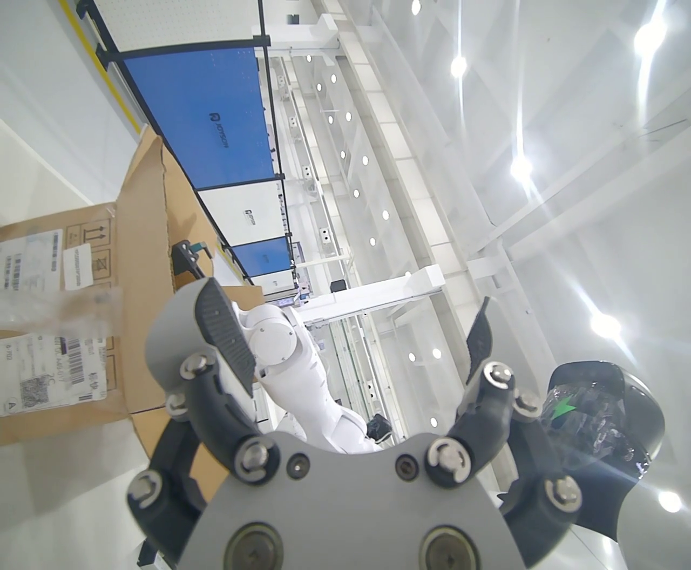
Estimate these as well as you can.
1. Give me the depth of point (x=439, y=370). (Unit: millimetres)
Estimated at 6019 millimetres.
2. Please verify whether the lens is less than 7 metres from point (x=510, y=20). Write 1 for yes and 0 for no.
1
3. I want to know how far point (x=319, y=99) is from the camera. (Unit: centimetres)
Close to 781.3 centimetres.
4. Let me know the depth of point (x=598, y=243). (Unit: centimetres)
It's about 343.4 centimetres away.
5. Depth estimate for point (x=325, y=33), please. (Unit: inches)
Roughly 244.9 inches.
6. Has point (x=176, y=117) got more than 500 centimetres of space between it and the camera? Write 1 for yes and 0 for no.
0
